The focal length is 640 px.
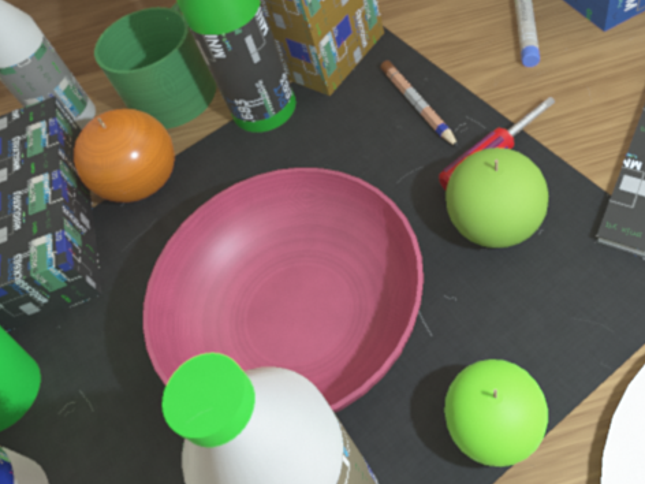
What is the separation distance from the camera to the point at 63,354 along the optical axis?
0.515m

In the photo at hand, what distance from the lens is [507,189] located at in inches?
16.83

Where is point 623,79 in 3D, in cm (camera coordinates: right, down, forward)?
(26.5, -14.2, 53.6)

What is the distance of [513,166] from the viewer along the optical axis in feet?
1.427

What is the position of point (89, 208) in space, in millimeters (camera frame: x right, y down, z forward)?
(-203, -31, 580)

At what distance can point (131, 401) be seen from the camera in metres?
0.482

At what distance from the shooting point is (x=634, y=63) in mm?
542

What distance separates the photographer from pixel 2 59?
56.0cm

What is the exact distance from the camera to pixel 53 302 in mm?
526

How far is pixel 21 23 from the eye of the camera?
55.6cm

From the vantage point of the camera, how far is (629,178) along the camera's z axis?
1.551ft
